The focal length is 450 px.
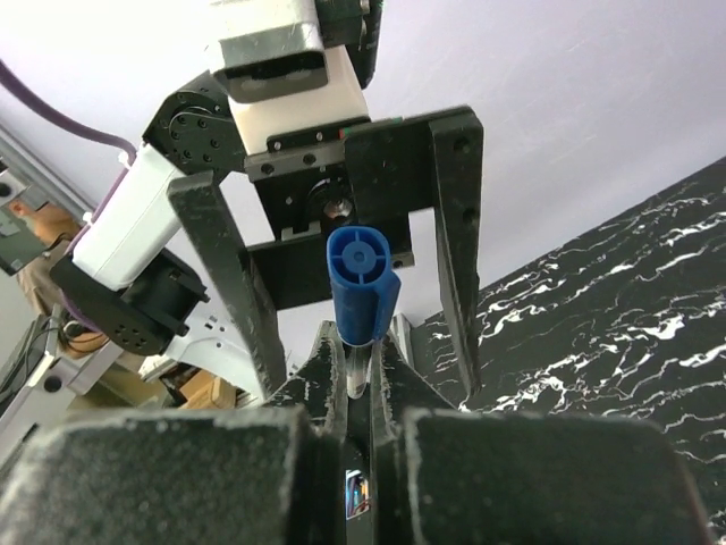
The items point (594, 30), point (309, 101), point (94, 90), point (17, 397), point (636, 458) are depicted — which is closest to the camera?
point (636, 458)

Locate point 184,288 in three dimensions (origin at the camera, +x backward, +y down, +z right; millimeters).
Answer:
(-461, 12, -191)

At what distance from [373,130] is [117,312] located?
34.1 cm

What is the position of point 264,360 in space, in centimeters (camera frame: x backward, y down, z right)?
(-20.8, 3.9, -4.8)

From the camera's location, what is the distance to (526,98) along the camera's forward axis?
64.2 cm

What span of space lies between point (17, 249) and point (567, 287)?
2.648 ft

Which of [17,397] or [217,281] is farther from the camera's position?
[17,397]

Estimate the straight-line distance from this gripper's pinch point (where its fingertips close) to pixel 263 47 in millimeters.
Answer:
107

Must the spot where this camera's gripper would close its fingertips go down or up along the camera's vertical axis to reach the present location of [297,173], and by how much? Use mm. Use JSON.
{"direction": "up", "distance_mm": 71}

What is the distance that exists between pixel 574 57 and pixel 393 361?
2.187 feet

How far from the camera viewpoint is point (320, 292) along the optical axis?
250 millimetres

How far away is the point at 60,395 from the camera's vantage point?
69.0 cm

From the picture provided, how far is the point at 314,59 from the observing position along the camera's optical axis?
16.9cm

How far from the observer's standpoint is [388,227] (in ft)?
0.81

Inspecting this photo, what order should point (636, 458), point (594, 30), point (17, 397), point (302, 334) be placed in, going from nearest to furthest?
1. point (636, 458)
2. point (17, 397)
3. point (594, 30)
4. point (302, 334)

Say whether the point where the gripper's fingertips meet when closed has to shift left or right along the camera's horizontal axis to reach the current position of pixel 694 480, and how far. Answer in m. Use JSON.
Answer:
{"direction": "right", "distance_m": 0.025}

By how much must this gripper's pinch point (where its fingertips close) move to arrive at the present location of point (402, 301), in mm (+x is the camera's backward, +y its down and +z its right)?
(-683, 26, 67)

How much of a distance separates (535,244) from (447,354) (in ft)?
0.78

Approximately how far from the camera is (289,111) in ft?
0.65

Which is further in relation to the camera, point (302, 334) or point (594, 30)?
point (302, 334)

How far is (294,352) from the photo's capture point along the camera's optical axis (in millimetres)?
905

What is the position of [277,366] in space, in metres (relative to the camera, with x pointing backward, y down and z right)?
(-0.217, 0.043, -0.044)

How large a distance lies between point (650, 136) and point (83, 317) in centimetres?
79.7

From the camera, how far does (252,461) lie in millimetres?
39

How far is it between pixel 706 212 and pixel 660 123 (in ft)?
0.52

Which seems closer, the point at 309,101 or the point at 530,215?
the point at 309,101

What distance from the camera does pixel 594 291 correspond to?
1.999 feet
